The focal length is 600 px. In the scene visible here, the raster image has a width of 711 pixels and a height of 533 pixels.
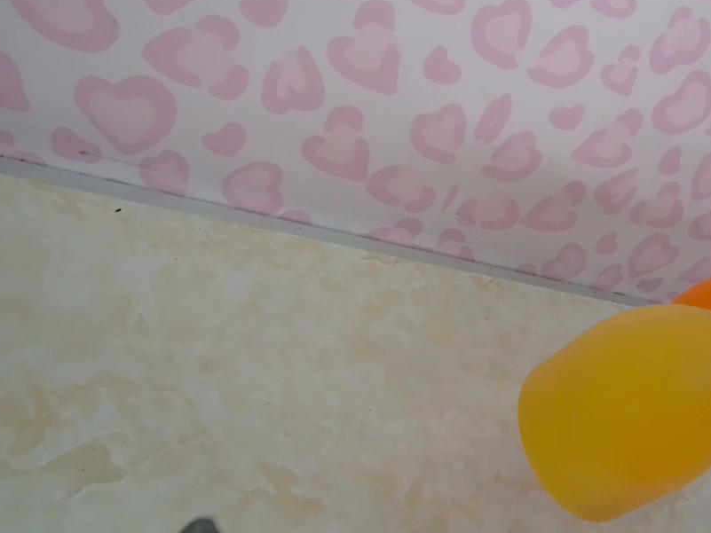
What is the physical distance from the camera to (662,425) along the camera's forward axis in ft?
0.787

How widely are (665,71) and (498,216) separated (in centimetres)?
22.8

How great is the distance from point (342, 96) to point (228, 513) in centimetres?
32.0

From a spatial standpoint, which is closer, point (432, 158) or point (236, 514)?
point (236, 514)

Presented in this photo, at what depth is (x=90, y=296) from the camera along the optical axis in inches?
18.74

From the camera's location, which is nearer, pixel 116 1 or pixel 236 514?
pixel 236 514

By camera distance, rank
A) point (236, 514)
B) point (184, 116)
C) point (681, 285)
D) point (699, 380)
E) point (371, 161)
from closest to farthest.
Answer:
point (699, 380)
point (236, 514)
point (184, 116)
point (371, 161)
point (681, 285)

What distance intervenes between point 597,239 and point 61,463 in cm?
56.4

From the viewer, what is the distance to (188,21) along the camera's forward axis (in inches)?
19.13

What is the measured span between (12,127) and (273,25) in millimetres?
223

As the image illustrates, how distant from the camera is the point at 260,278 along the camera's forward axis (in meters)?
0.540

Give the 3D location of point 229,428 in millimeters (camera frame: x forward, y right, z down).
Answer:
(443, -80, 102)

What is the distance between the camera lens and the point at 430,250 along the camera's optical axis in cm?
67.5

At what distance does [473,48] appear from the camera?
0.513 m

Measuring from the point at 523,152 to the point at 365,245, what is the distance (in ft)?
0.614

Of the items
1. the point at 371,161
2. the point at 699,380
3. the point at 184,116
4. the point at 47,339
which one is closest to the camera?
the point at 699,380

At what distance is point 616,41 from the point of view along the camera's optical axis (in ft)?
1.694

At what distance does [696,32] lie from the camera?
512 millimetres

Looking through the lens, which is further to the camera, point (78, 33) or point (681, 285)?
point (681, 285)

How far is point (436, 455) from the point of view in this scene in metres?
0.485

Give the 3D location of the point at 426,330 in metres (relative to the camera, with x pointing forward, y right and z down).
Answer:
(0.569, 0.071, 0.055)

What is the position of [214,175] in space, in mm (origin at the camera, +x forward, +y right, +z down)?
(584, -124, -81)

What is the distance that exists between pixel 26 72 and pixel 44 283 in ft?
0.521
